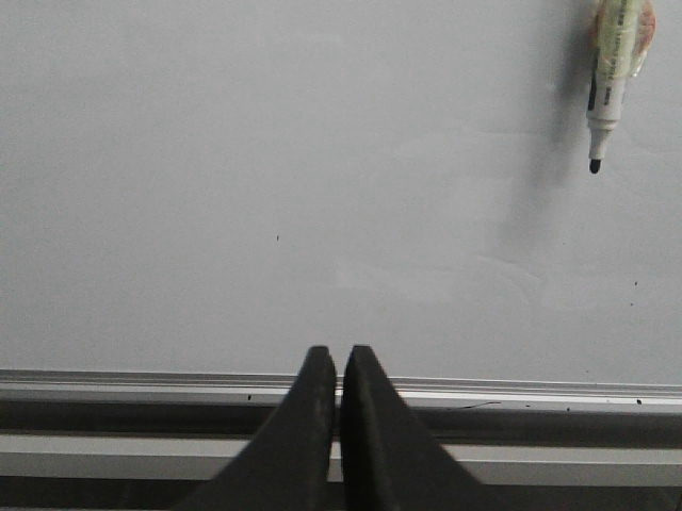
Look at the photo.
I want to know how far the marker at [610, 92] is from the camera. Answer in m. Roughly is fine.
0.24
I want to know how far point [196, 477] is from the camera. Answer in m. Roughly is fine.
0.31
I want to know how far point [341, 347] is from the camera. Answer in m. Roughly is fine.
0.30
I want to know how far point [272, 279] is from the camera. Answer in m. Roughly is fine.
0.28
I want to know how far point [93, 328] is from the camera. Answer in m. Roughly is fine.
0.29
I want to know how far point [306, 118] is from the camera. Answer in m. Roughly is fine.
0.26
